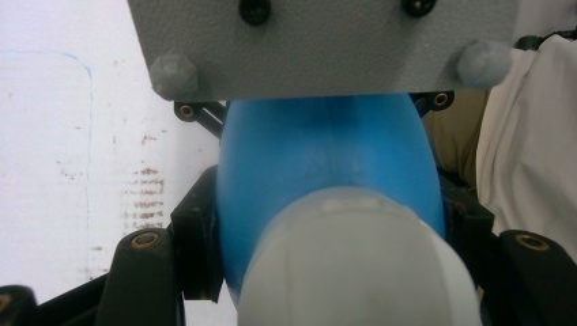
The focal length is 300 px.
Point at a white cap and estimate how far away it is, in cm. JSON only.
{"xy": [353, 266], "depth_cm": 5.1}
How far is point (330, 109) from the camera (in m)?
0.074
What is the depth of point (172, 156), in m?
0.305
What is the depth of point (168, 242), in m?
0.070
